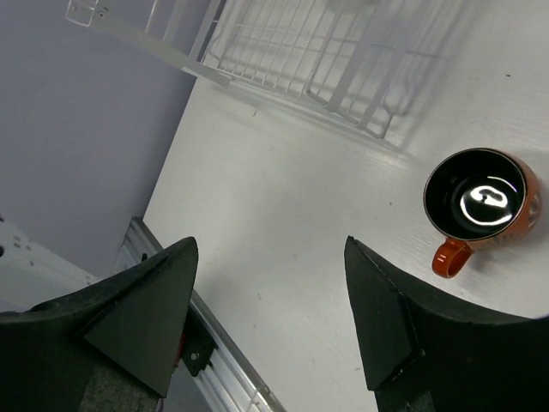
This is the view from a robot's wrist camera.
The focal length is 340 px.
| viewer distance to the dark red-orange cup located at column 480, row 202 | 11.3 in. |
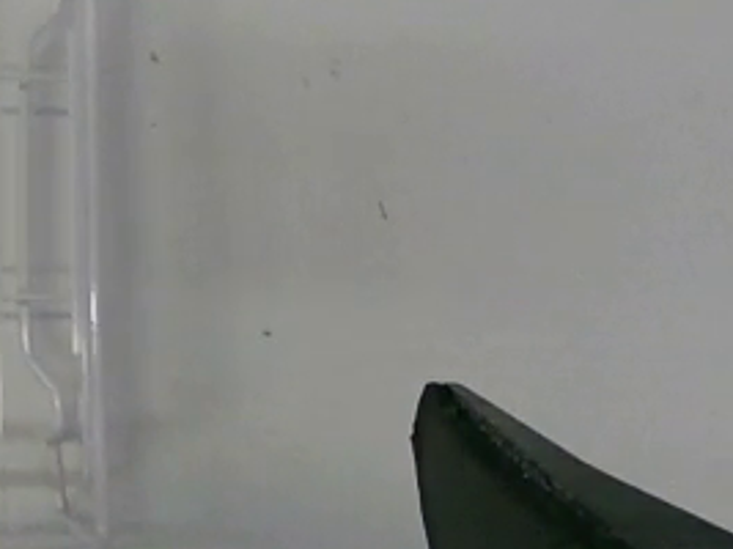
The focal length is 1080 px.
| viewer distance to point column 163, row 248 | 17.5 in. |
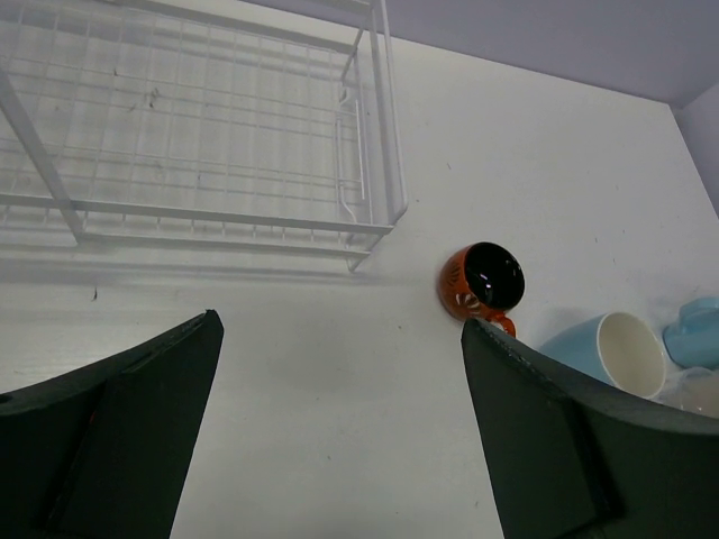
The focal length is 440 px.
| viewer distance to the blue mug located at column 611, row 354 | 17.6 in. |
